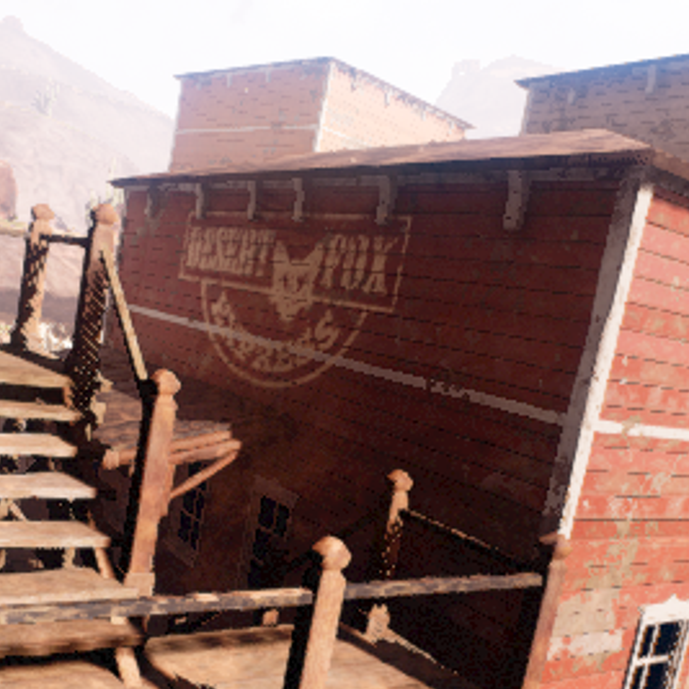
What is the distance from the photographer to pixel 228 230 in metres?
11.8

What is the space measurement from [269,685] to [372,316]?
5.08 m

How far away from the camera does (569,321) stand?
23.6ft

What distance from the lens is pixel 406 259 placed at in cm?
885

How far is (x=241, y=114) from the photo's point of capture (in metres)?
30.9

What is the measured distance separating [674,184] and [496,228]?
151 centimetres

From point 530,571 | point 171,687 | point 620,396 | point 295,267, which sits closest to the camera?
point 171,687

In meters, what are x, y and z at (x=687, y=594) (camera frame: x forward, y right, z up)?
(8.46, 3.40, -2.55)

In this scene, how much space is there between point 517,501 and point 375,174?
3.80 meters

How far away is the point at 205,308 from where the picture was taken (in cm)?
1203

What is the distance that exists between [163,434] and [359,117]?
2630 cm

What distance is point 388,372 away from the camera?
880cm

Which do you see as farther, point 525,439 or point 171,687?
point 525,439

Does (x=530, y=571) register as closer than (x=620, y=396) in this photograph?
Yes

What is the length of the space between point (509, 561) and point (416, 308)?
4.01 m

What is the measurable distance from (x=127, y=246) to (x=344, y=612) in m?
8.22

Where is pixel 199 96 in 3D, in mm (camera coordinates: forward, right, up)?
(32566, -5747, 9411)

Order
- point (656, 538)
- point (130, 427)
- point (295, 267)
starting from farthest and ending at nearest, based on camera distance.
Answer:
point (295, 267) → point (130, 427) → point (656, 538)

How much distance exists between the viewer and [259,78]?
30.4 meters

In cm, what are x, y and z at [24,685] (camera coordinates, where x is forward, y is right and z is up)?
(406, -170, -181)

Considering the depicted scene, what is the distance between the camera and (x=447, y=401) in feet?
26.6

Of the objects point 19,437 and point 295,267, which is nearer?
point 19,437

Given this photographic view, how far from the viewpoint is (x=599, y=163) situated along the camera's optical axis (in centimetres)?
691
